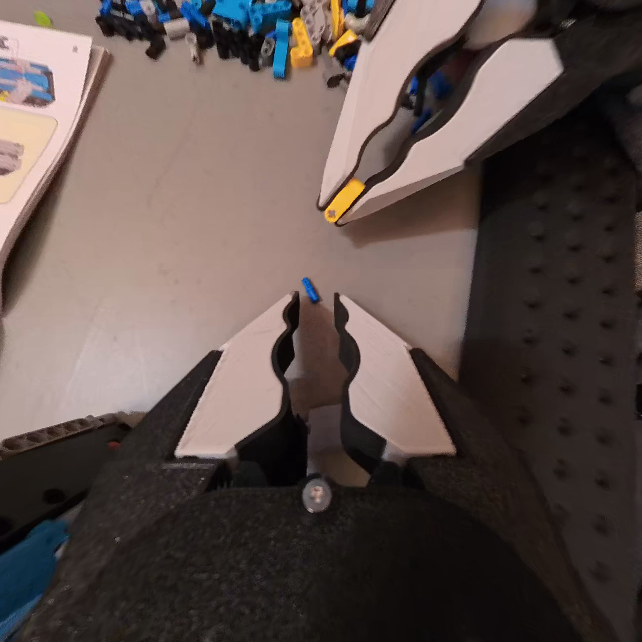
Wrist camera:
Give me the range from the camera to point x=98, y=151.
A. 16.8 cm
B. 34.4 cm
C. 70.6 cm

A

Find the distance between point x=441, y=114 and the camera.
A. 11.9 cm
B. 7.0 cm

A

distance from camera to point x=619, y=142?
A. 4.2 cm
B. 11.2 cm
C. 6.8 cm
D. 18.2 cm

D

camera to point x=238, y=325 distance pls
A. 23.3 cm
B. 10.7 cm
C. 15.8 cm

C

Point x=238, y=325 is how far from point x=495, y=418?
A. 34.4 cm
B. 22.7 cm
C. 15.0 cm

C

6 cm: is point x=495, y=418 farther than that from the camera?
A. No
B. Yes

B

